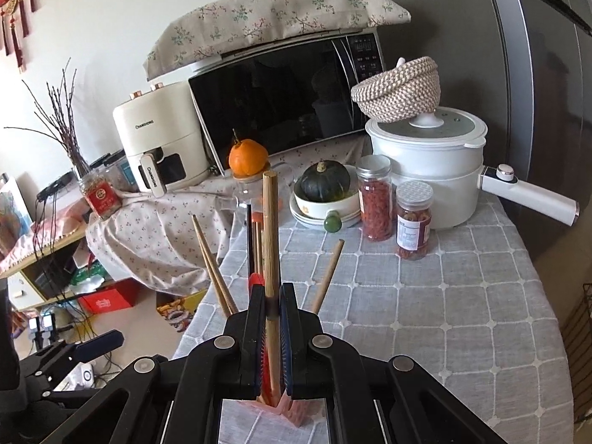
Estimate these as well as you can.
Of the white pot at pixel (437, 149) and the dark squash at pixel (325, 182), the one in front from the camera's view is the white pot.
The direct distance between the dark squash at pixel (325, 182) and the white pot at pixel (437, 149) works out to 220 mm.
The dark squash at pixel (325, 182) is roughly 100 mm across.
